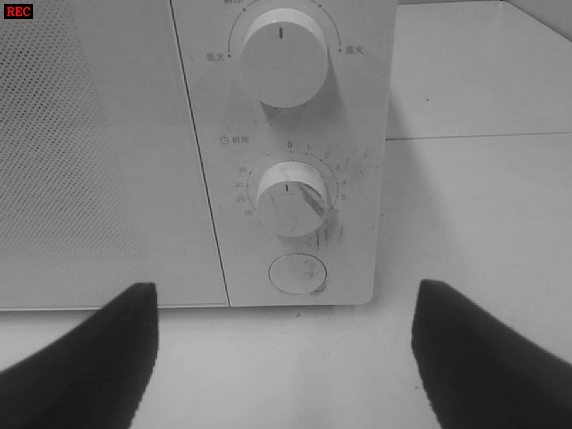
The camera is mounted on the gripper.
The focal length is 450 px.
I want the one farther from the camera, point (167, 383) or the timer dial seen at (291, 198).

Between point (167, 383) and the timer dial seen at (291, 198), the object deeper in the scene is point (167, 383).

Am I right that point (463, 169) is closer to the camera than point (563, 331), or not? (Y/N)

N.

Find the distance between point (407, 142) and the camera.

In this image, the depth of point (407, 142) is roughly 49.7 cm.

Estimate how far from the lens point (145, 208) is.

The distance between the lens and point (145, 208) is 25.1 cm.

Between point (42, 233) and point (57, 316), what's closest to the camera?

Between point (42, 233) and point (57, 316), the one closer to the camera is point (42, 233).

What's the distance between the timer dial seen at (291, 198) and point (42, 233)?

Point (42, 233) lies at a distance from the timer dial seen at (291, 198) of about 15.5 cm.

